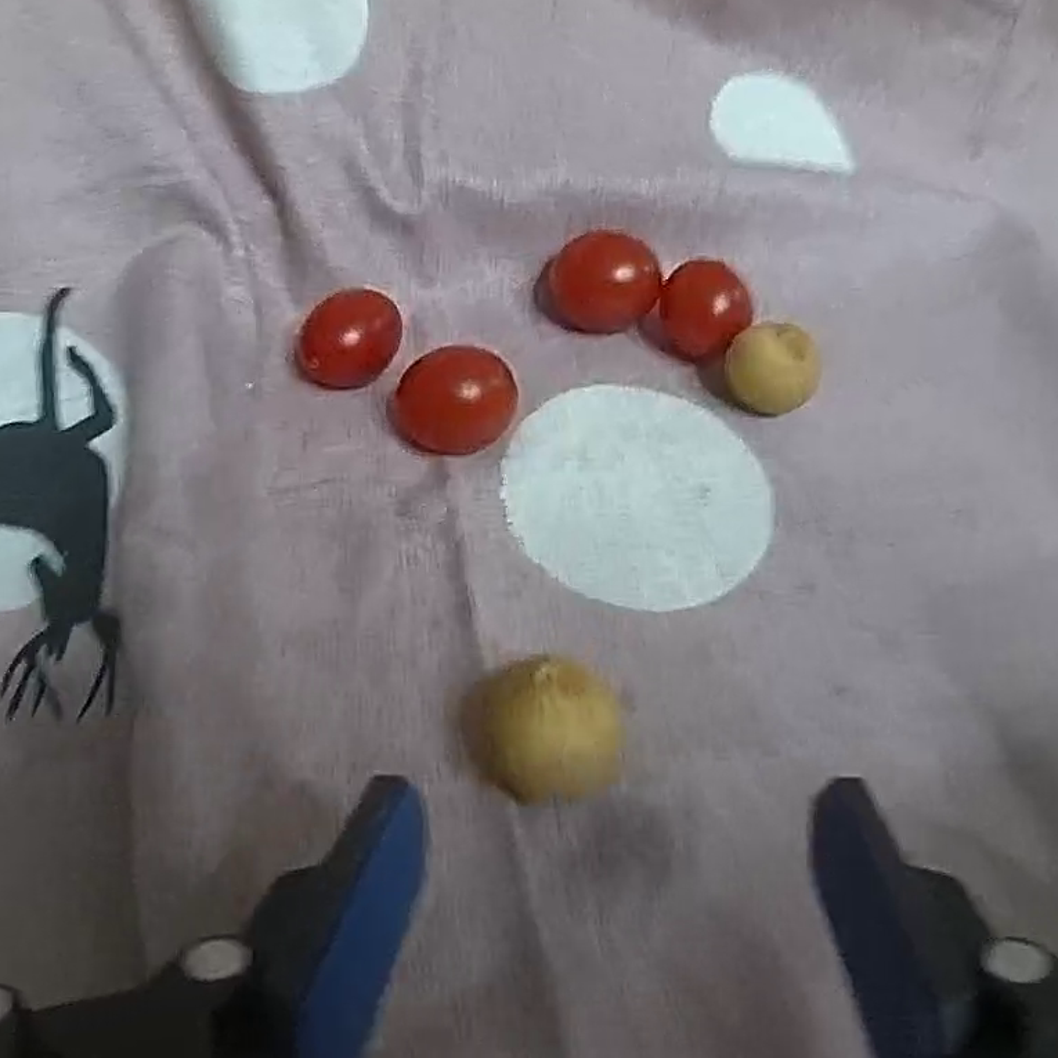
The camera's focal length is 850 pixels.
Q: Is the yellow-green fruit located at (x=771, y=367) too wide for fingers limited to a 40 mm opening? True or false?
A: false
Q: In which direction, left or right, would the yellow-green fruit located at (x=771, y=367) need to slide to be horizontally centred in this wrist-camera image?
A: left
